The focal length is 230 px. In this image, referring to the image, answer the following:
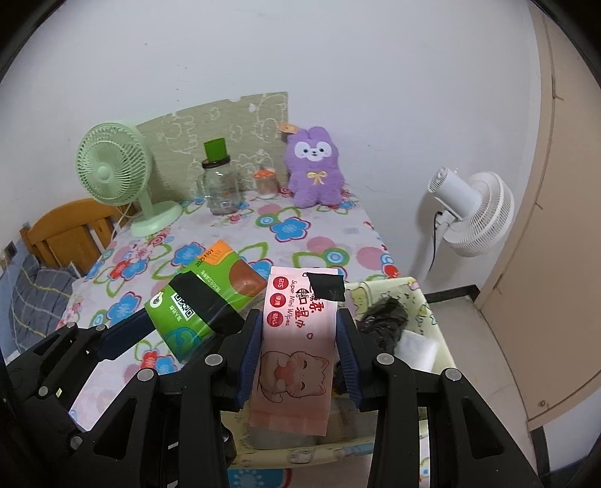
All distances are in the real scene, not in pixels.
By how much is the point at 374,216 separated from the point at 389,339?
2.115 feet

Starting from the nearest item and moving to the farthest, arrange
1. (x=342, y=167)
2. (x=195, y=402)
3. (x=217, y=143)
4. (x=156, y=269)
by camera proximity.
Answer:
1. (x=195, y=402)
2. (x=156, y=269)
3. (x=217, y=143)
4. (x=342, y=167)

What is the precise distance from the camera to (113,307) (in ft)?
1.08

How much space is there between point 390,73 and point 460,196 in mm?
398

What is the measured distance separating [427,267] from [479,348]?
2.298 ft

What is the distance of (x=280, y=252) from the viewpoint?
425mm

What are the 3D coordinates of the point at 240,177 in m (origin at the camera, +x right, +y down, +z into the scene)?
(-0.172, -0.235, 0.637)

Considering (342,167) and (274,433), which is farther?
(342,167)

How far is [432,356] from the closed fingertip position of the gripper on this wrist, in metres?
0.12

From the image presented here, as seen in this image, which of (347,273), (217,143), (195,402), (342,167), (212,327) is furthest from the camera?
(342,167)

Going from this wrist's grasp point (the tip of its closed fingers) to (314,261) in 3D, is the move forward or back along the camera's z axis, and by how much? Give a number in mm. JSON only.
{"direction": "forward", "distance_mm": 269}

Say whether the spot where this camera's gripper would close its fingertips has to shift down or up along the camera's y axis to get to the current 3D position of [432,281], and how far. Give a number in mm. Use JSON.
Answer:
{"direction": "down", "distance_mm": 86}

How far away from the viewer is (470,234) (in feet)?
1.69

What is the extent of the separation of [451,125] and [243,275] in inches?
31.39

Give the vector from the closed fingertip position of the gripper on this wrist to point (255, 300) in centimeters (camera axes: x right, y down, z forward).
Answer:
(-2.6, -1.2, 0.1)

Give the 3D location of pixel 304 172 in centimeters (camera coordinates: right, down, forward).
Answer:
(1.3, -20.1, 51.9)

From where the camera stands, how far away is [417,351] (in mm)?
166

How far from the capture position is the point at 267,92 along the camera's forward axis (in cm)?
48.9

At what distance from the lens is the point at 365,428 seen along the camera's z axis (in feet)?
0.59

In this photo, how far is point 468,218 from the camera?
0.53 m

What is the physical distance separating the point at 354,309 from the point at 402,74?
65.5cm

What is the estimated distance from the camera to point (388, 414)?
5.1 cm

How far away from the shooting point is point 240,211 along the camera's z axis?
0.56 metres

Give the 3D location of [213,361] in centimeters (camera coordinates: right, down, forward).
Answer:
(-3.1, 3.8, 7.5)

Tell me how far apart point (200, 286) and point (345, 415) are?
19.2 cm

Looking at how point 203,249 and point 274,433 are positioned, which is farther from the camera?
point 203,249

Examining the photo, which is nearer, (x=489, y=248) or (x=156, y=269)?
(x=156, y=269)
